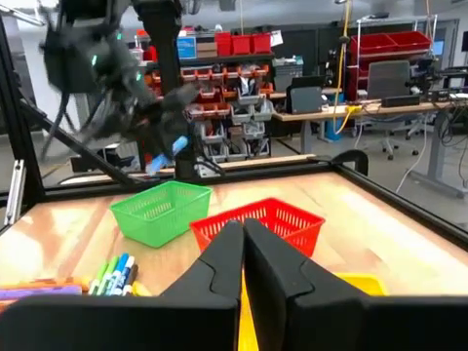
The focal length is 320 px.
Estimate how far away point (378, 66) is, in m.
3.300
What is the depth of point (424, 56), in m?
3.422
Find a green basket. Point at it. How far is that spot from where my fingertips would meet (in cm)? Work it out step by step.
Where the fingertips would meet: at (238, 230), depth ≈ 10.9 cm
Green basket: at (175, 210), depth ≈ 49.6 cm
Ahead = object depth - fingertip depth = 49.6 - 10.9 = 38.7 cm
Right of the fingertips ≈ -6.2 cm
Down from the fingertips ≈ 3.4 cm
Total distance = √(ahead² + right² + down²) = √(38.7² + (-6.2)² + 3.4²) = 39.3 cm
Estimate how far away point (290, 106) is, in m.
2.205
